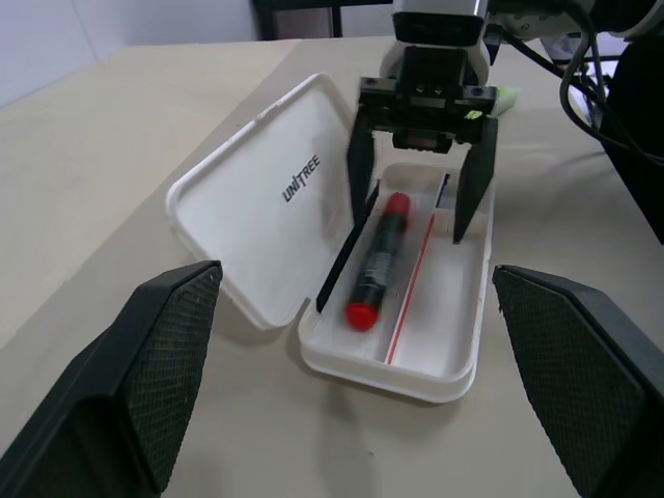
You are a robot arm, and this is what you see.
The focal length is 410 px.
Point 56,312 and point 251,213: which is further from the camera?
point 56,312
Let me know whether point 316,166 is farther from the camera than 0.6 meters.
no
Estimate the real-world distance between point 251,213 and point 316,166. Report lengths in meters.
about 0.075 meters
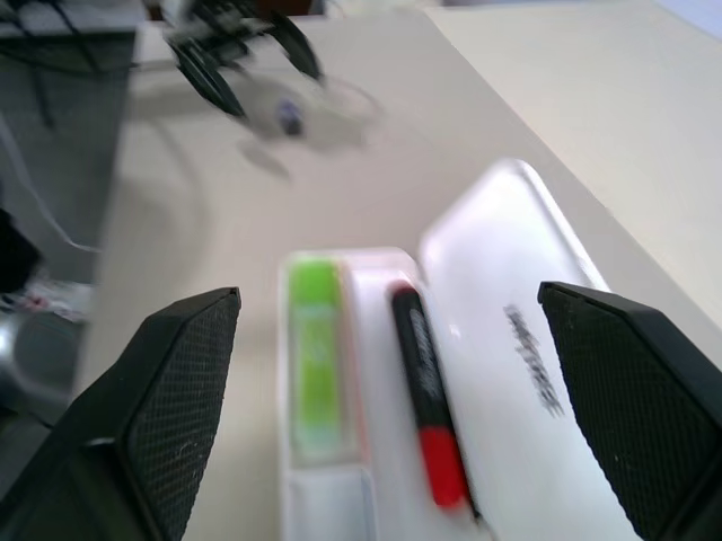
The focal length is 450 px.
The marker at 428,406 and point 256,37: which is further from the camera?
point 256,37
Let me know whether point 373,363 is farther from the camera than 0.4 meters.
no
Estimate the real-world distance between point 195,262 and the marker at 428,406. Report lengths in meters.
about 0.186 meters
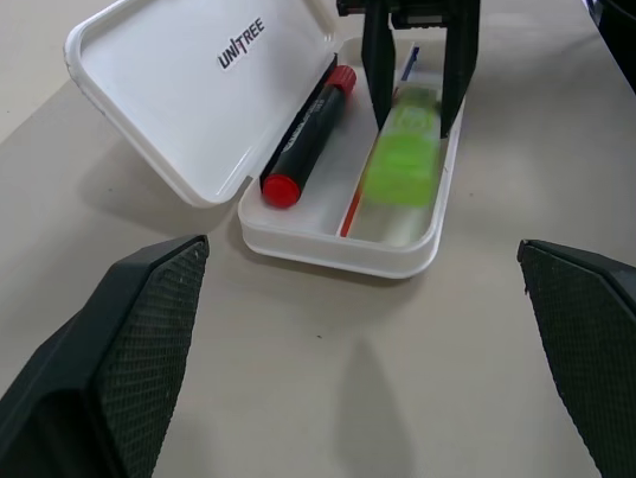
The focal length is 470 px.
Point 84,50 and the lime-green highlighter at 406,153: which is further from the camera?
the lime-green highlighter at 406,153
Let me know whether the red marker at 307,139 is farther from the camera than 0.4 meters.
no
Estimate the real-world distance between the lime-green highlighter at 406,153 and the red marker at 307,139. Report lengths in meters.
about 0.052 meters
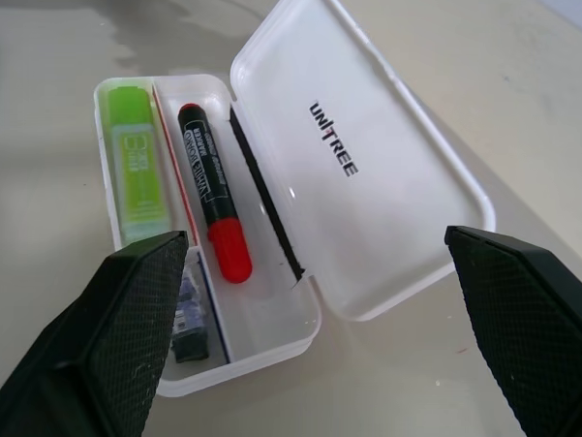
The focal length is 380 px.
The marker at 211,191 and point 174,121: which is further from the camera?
point 174,121
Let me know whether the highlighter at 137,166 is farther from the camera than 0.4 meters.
no
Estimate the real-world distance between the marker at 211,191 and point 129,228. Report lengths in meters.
about 0.050 meters
